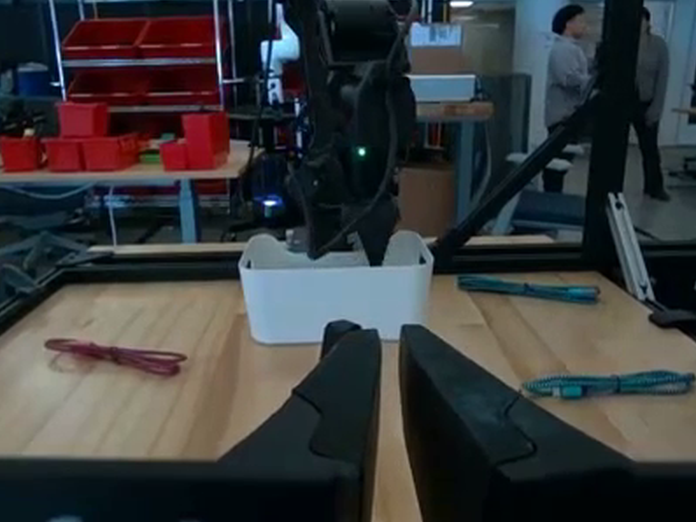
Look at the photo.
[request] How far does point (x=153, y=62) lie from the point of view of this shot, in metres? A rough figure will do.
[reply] roughly 3.19 metres
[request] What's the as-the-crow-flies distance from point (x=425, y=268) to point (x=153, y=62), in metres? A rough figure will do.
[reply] roughly 3.11 metres
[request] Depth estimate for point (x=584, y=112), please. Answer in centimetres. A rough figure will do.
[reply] roughly 72 centimetres
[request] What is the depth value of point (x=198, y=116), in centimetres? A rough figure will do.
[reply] roughly 220 centimetres
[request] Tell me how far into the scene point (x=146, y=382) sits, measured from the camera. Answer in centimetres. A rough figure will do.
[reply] roughly 50 centimetres
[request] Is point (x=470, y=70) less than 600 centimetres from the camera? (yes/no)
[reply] yes
